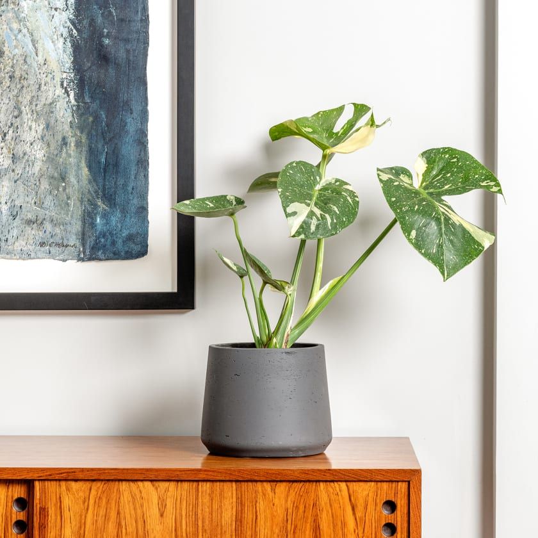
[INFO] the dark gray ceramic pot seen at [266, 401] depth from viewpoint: 5 ft.
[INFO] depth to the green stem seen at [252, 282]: 5 ft.
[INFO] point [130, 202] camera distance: 6 ft.
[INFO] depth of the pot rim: 5 ft.
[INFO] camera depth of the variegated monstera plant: 5 ft.
